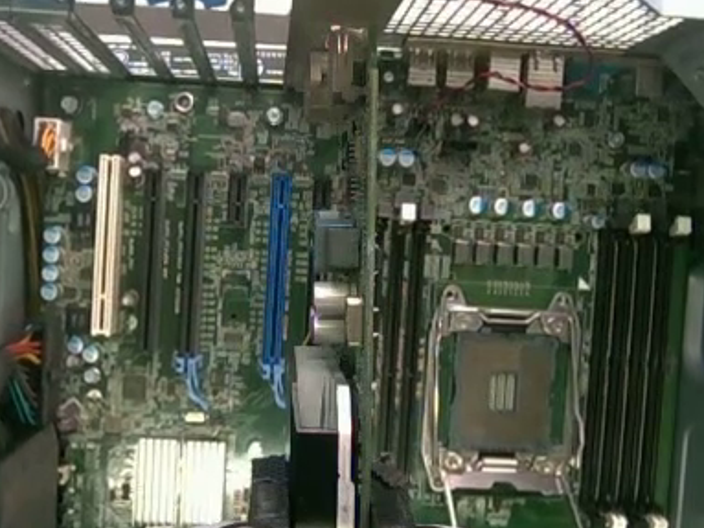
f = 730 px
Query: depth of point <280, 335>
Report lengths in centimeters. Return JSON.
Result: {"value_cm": 35.3}
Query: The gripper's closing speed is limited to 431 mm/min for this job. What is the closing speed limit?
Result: The closing speed limit is 431 mm/min.
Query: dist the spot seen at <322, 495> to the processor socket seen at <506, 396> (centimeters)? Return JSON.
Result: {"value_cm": 26.0}
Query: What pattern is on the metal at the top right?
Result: It has a grid of small openings, like a mesh vent.
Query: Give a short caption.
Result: An overhead view of a green motherboard inside an open computer case.
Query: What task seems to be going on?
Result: A robot or hand-held gripper seems to be working inside an open computer case.
